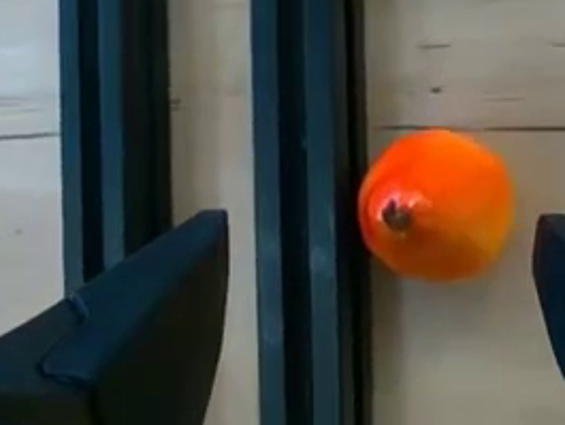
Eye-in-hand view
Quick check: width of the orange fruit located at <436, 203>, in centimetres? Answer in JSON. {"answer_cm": 3.3}
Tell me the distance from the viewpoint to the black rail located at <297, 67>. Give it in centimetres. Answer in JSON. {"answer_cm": 15.5}
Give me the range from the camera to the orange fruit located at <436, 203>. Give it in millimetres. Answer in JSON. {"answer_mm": 130}
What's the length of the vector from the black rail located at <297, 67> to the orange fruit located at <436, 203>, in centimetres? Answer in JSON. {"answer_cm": 4.6}
